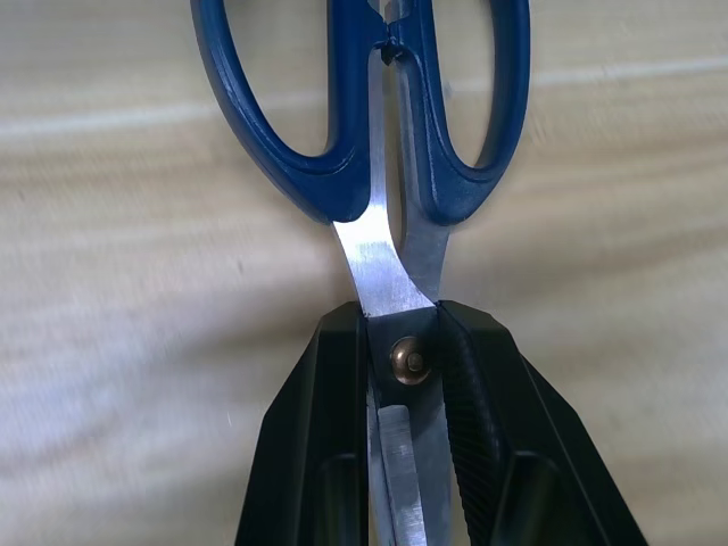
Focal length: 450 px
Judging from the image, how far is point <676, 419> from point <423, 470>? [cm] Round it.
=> 7 cm
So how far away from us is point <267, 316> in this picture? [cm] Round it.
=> 11 cm
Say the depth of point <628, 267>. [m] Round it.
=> 0.12 m
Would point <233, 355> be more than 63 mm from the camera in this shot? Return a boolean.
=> true
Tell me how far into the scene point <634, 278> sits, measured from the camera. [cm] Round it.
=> 12 cm
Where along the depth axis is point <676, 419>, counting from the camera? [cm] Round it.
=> 12 cm
